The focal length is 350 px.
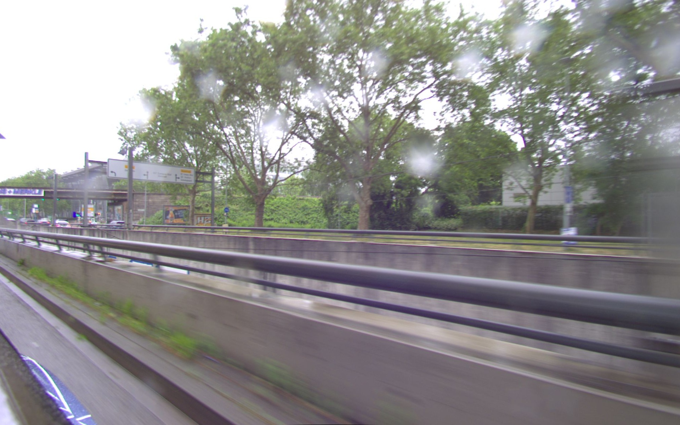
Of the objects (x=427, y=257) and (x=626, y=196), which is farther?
(x=626, y=196)

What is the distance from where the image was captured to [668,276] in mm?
6966

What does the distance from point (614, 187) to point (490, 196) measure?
3102 centimetres

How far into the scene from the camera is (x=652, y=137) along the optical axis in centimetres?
2818

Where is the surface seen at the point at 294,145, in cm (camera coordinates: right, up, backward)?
(-465, 749, -4136)

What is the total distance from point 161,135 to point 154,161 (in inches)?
293

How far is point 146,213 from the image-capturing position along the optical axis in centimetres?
6260

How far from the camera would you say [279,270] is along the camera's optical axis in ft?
48.4

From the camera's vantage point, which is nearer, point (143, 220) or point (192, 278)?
point (192, 278)

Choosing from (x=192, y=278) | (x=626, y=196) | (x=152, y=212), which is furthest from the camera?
(x=152, y=212)

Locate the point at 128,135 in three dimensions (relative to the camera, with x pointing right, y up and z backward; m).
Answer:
(-26.97, 9.56, -46.12)

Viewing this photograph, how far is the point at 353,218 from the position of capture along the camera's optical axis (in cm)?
6499

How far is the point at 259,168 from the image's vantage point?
43660mm

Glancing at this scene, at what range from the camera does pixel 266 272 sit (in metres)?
15.3

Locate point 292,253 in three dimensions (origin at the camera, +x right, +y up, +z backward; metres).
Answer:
(-1.70, -1.65, -14.25)

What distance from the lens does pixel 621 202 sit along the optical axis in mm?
24304

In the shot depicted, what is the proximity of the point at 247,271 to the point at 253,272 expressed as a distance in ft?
1.54

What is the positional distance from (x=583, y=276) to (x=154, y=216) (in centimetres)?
6212

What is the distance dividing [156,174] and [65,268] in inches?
1361

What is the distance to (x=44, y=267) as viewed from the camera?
8421 millimetres

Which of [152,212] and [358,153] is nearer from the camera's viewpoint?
[358,153]

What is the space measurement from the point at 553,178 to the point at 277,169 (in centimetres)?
3168

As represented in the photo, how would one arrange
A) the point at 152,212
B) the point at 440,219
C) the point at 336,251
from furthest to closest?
1. the point at 152,212
2. the point at 440,219
3. the point at 336,251
